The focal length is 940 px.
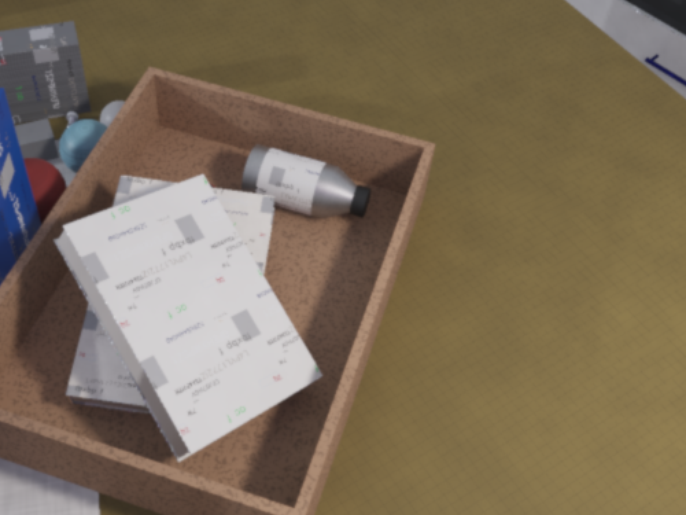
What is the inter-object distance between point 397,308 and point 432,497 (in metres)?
0.19

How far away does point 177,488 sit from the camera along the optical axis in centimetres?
68.7

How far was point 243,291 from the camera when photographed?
0.78 metres

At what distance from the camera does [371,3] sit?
1.15 metres

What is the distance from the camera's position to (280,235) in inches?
36.01

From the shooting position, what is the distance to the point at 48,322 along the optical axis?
83.4 centimetres

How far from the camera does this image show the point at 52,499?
0.74 meters

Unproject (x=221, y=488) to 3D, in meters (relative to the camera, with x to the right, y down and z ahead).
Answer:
(-0.088, 0.166, 0.677)

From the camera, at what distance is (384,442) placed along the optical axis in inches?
31.18

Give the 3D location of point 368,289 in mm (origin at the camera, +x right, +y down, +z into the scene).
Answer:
(24, 30, 883)

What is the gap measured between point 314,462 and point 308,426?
98mm

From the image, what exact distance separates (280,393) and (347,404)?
0.06m

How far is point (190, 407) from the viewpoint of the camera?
0.72 m

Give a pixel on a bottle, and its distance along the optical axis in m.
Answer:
[303, 184], 0.894 m
